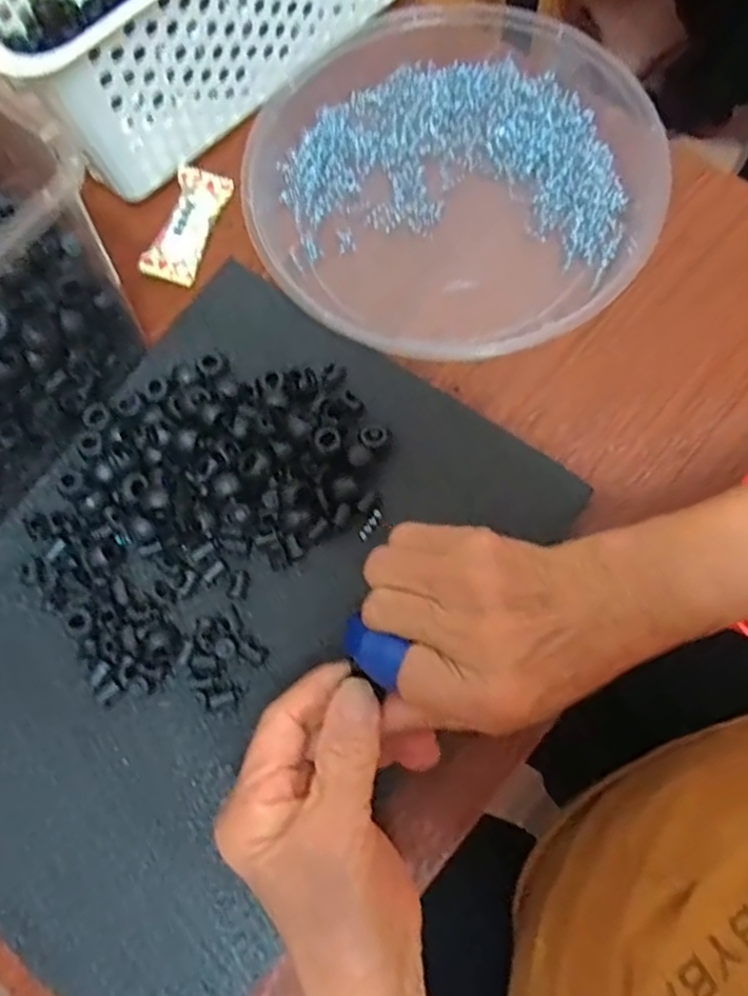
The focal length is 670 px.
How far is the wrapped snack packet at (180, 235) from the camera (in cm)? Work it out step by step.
Opposite edges: (210, 171), (163, 281)
Actual size ≈ 7.3 cm
Apparent size = √((210 - 163)² + (281 - 171)²) = 120 px
Distance = focal length · actual size / apparent size = 670 · 7.3 / 120 = 40.8 cm
